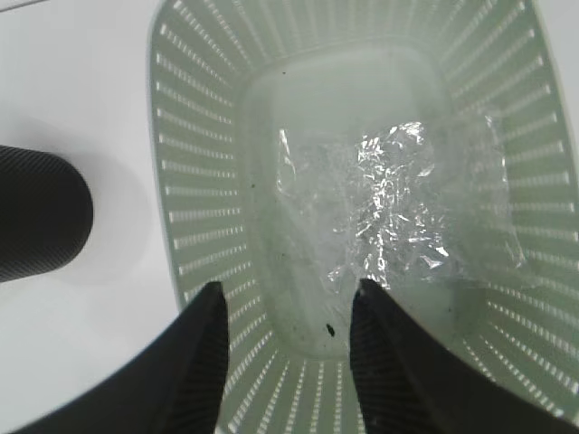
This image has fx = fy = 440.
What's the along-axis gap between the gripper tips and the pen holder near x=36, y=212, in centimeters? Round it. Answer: 11 cm
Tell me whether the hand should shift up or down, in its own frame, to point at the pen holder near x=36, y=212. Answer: down
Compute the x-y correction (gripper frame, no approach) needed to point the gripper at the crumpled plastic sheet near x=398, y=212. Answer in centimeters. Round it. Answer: right by 6 cm / down by 4 cm
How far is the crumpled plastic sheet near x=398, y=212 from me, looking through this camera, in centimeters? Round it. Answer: 25 cm
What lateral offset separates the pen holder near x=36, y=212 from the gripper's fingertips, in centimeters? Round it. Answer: left by 13 cm
